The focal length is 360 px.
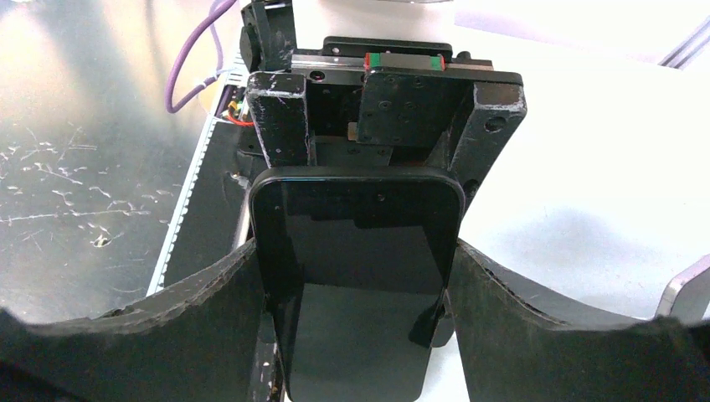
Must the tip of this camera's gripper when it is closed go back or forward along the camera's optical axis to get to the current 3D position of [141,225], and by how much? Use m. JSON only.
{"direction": "forward", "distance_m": 0.224}

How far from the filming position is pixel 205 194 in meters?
0.403

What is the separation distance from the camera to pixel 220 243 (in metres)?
0.377

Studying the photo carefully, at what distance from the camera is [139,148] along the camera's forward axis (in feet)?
1.379

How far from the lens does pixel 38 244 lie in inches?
13.61

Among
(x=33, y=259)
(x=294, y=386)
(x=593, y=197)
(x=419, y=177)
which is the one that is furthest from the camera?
(x=593, y=197)

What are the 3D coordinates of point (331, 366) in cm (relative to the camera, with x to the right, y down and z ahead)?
(-1.1, 7.2, 15.6)

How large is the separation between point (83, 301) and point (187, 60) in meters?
0.342

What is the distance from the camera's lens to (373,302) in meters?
0.140

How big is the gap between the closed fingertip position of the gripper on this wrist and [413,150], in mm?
54

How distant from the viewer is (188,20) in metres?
0.551

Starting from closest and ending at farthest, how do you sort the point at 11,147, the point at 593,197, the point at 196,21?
the point at 11,147
the point at 593,197
the point at 196,21

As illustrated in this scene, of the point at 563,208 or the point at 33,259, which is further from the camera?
the point at 563,208

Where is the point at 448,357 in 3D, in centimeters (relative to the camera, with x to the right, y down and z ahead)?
(9.0, 15.6, 36.0)

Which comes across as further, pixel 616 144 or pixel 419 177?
pixel 616 144

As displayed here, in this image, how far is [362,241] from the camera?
0.125m

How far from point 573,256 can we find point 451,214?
16.07 inches

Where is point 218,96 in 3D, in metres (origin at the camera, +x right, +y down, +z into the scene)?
(-0.188, -0.141, 0.482)

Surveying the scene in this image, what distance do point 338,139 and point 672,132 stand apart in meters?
0.716

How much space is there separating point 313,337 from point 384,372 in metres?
0.038

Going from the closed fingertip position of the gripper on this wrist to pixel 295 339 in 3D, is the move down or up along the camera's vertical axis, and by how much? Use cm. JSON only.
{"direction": "down", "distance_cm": 3.9}

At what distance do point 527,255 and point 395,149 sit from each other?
338 millimetres

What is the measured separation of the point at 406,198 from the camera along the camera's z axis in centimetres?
11.7

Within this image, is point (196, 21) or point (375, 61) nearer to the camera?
point (375, 61)

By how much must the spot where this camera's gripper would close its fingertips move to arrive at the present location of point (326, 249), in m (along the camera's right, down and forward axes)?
(-0.010, -0.001, -0.023)

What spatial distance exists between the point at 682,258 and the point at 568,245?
6.62 inches

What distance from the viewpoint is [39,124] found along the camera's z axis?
0.414 metres
